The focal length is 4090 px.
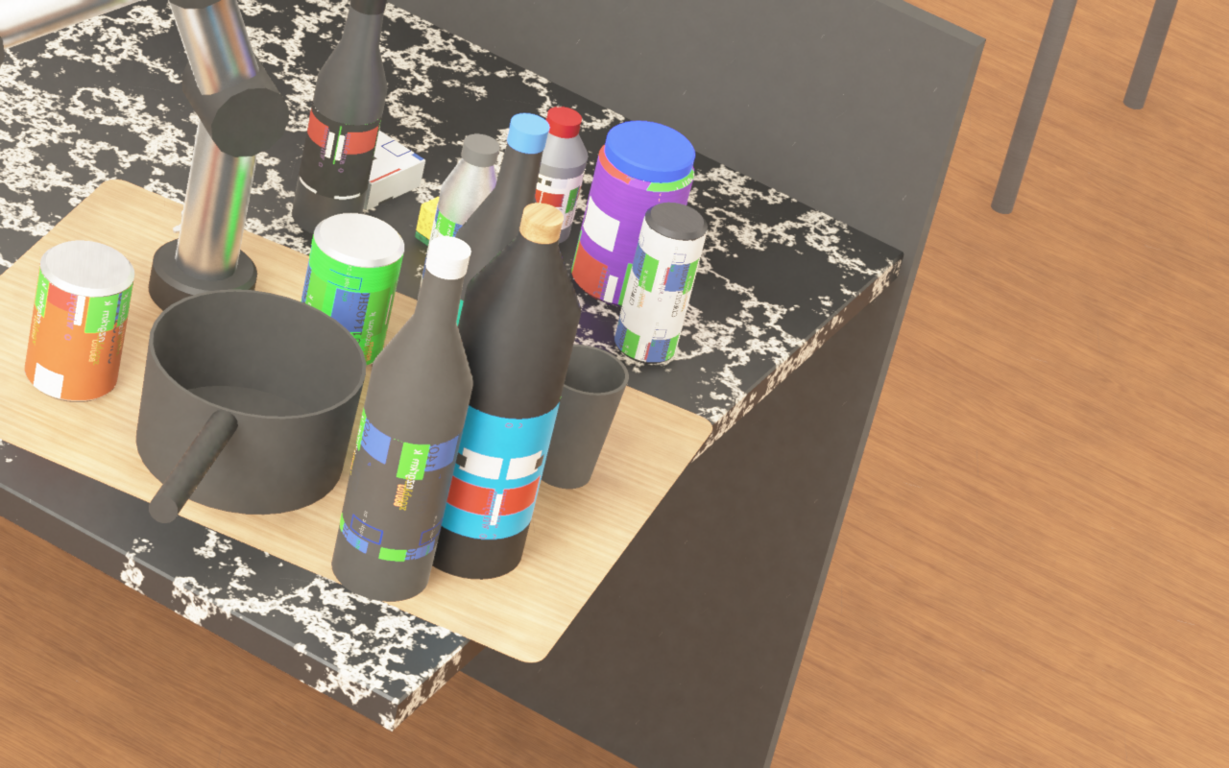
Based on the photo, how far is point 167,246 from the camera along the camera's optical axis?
132.96 inches

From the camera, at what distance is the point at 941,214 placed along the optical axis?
5078mm

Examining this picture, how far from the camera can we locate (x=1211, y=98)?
5462 mm

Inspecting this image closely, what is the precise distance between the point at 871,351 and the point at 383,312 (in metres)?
0.589

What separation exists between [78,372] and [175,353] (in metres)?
0.079

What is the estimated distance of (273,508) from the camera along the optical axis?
3.167 meters

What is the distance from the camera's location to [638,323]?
3.419m

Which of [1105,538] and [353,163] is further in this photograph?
[1105,538]

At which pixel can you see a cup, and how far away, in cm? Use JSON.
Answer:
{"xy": [584, 416], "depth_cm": 322.5}

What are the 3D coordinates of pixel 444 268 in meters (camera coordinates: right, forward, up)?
(-0.123, 2.964, 0.084)

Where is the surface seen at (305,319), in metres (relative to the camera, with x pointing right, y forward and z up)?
(-0.245, 3.247, 0.051)

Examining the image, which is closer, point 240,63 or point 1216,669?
point 240,63

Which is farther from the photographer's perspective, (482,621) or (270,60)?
(270,60)

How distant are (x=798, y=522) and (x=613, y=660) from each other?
295 mm

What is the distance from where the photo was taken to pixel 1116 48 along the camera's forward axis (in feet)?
18.113

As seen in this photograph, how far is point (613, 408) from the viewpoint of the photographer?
3.235m

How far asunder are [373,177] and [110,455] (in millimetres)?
460

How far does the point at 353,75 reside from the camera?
3.417 meters
